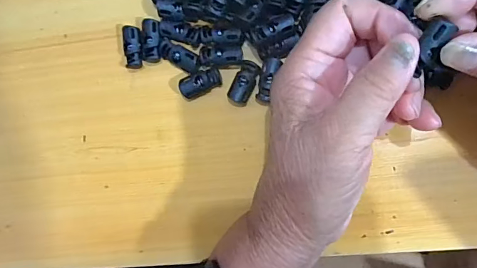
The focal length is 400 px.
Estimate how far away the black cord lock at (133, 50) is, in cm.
27.1
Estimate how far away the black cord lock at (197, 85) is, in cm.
26.3
